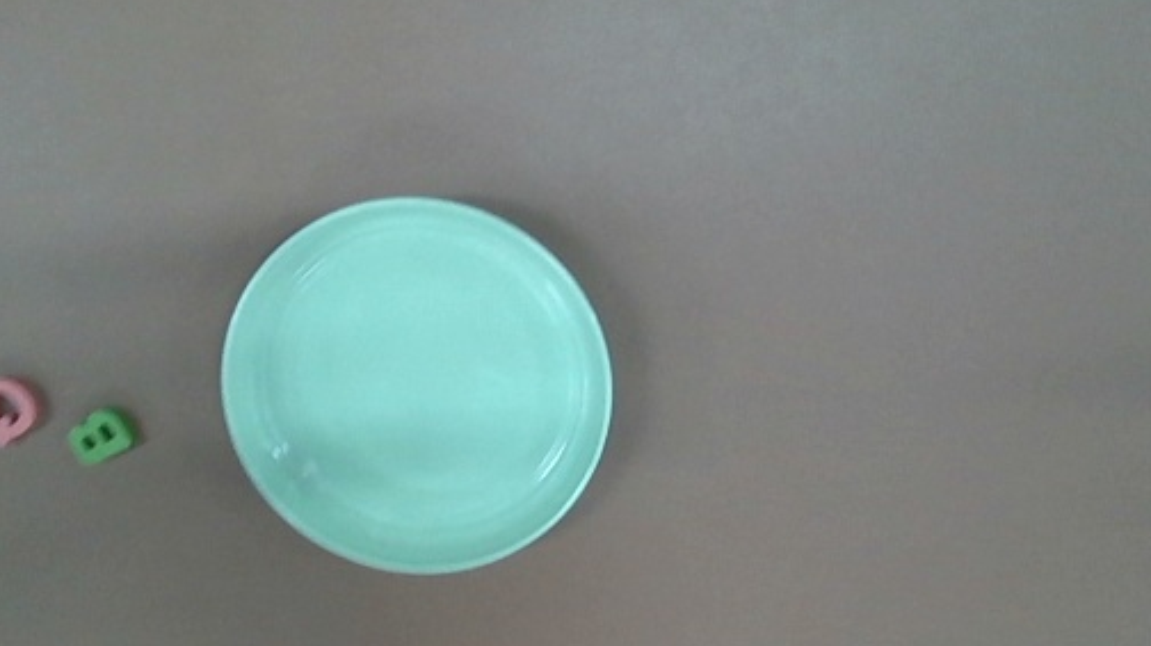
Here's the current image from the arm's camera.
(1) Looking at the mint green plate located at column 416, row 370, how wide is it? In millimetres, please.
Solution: approx. 197 millimetres
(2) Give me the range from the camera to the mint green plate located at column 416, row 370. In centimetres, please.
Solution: approx. 47.1 centimetres
